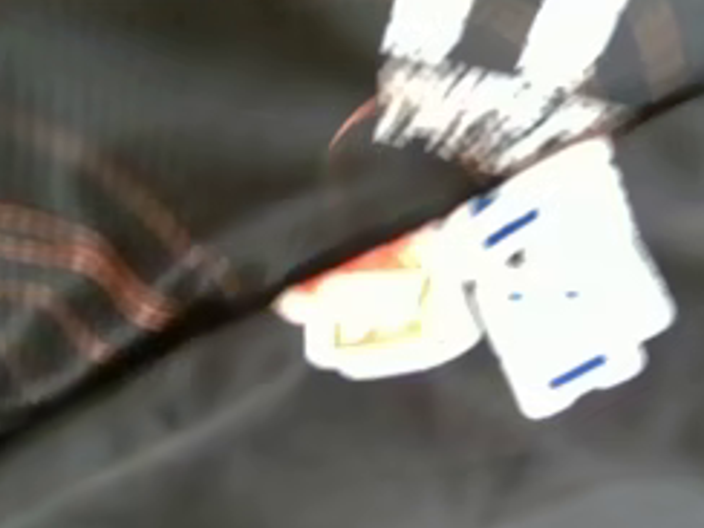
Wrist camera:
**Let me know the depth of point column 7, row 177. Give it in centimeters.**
Approximately 15.6 cm

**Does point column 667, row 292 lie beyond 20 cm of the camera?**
No

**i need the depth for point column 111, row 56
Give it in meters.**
Approximately 0.144 m

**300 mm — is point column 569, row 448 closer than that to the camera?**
Yes

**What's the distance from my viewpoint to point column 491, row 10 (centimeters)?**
Approximately 13.5 cm

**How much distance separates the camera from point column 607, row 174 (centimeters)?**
Approximately 14.4 cm

